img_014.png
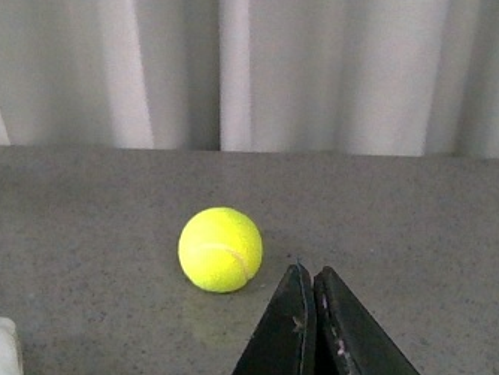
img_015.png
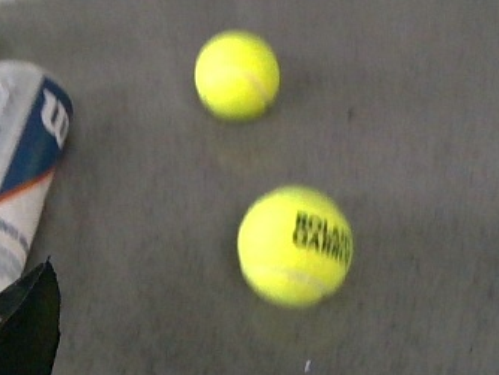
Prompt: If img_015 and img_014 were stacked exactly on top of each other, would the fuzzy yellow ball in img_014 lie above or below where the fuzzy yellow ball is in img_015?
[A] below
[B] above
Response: A

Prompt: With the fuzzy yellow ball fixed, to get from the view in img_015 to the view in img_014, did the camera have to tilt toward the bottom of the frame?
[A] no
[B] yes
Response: A

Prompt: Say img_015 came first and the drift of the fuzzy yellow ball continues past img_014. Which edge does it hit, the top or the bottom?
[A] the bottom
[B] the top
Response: A

